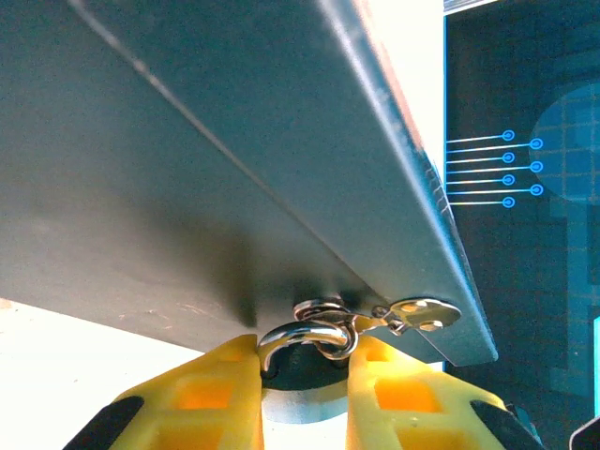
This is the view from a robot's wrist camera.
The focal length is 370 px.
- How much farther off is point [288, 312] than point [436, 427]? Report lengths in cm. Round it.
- 4 centimeters
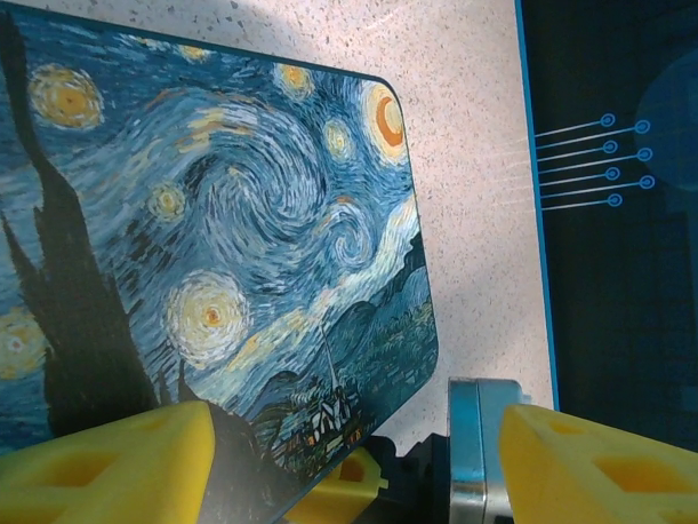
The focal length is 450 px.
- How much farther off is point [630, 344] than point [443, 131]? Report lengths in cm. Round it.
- 22 centimeters
